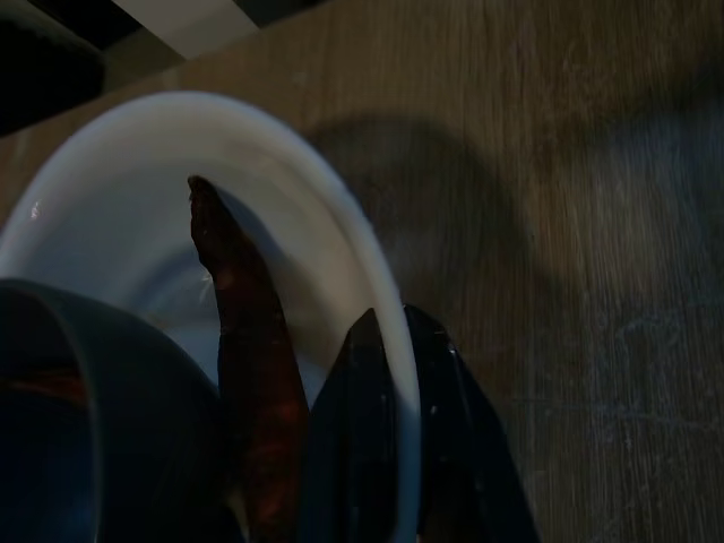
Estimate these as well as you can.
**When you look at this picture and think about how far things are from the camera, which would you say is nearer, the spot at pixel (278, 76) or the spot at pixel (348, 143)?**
spot at pixel (348, 143)

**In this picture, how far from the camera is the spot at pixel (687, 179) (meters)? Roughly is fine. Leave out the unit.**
0.12

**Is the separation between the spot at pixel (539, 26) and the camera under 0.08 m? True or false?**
False

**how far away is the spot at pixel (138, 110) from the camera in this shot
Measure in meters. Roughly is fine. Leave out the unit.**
0.12

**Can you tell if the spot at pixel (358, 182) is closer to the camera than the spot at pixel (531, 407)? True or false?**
False

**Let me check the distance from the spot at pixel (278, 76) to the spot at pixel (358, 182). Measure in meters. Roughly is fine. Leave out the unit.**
0.07

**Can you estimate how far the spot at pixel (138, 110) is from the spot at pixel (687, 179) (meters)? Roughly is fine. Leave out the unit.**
0.14

